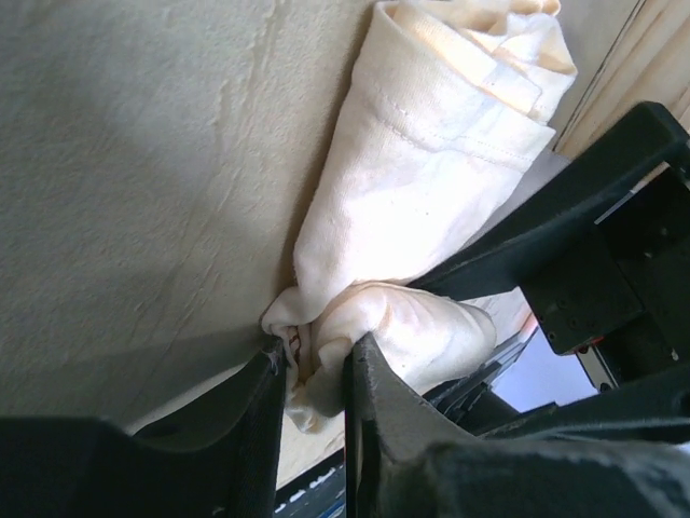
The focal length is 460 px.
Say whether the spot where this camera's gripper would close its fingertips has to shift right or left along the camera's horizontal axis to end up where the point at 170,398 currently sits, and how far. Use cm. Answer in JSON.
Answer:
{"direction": "left", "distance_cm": 4.2}

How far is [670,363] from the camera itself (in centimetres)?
16.9

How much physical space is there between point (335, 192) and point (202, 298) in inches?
1.67

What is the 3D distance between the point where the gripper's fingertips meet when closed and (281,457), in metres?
0.101

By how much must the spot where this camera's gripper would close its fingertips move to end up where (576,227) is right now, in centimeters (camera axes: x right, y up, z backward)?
(9.7, 3.9, -3.3)

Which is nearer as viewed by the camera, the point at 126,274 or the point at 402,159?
the point at 126,274

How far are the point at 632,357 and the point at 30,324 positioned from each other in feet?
0.660

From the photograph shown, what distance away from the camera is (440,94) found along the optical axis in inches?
4.27

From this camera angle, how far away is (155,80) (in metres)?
0.076

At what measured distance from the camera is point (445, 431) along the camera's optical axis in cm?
7.6

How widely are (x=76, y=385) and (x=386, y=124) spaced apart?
0.297 feet

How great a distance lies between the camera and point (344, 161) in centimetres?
11.6

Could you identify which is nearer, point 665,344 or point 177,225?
point 177,225

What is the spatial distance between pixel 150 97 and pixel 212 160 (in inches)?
0.75

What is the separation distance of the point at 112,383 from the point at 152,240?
3.9 cm

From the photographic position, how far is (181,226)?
0.317 feet

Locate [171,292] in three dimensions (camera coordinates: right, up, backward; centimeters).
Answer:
(-3.9, -0.8, -10.5)

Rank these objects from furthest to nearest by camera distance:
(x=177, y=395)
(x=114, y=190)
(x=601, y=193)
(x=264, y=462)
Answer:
(x=601, y=193) → (x=177, y=395) → (x=264, y=462) → (x=114, y=190)

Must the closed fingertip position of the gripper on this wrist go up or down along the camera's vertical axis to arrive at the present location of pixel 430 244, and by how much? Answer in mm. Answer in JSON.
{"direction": "up", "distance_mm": 31}

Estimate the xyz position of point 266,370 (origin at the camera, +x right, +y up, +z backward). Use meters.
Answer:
(-0.018, -0.026, -0.109)

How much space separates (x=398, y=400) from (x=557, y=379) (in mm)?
763

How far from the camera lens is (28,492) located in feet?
0.105

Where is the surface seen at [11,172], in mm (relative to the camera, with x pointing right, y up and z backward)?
(-49, 13, -67)

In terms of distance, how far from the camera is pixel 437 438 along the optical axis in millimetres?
72

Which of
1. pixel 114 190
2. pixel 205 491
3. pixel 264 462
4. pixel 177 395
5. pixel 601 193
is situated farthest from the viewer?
pixel 601 193

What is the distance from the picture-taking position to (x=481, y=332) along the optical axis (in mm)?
180

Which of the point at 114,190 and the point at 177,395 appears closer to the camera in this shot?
the point at 114,190
